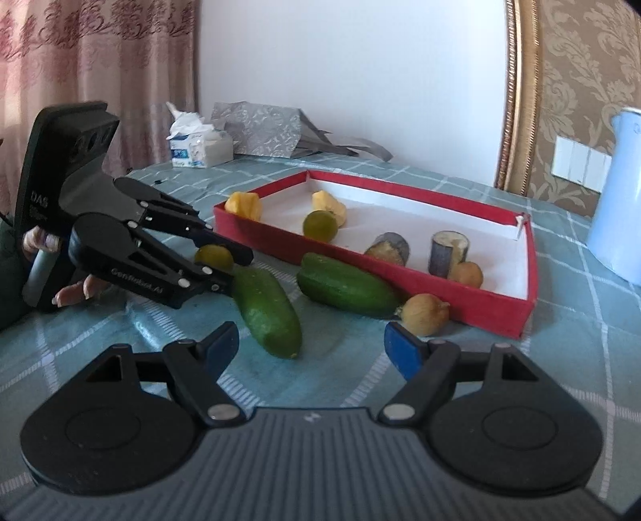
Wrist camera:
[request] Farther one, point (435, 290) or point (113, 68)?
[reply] point (113, 68)
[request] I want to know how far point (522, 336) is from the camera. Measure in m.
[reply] 0.182 meters
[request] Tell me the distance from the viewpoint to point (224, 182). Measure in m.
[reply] 0.512 meters
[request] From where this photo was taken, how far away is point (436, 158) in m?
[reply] 0.733 meters
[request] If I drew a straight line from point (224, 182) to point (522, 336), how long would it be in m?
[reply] 0.497 meters
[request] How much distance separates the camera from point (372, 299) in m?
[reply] 0.198 meters
